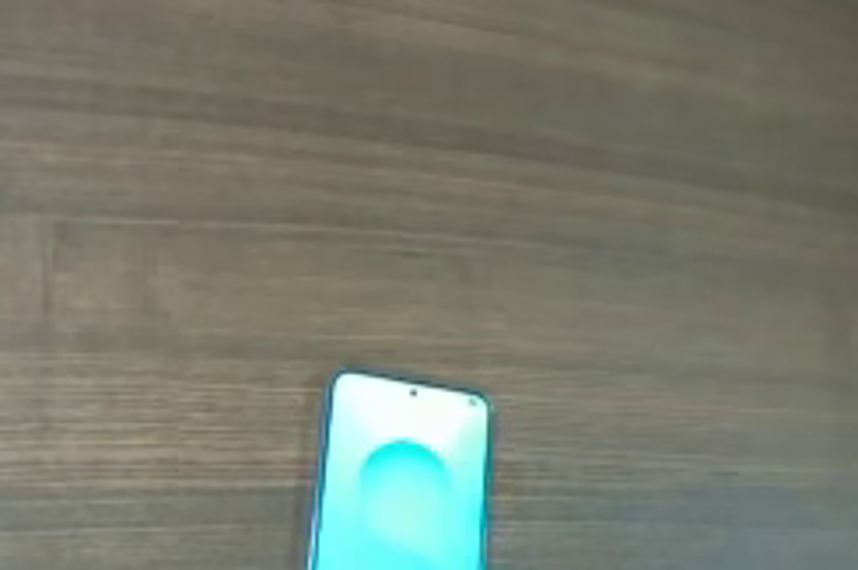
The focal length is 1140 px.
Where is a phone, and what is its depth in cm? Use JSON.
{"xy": [400, 494], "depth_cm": 45.0}
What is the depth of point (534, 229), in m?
0.52
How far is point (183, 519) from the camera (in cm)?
42.0
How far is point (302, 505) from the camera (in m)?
0.44
